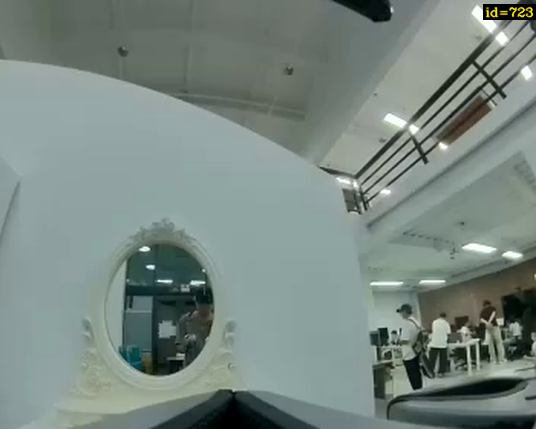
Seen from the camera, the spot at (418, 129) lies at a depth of 3.25 m.
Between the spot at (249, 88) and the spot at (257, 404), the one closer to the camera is the spot at (257, 404).
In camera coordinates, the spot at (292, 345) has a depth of 0.94 m.
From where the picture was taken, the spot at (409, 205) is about 3.15 m away.
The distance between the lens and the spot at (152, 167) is 1.17 m.
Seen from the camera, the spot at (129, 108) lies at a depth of 1.37 m.
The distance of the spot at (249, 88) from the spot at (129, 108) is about 4.04 m.
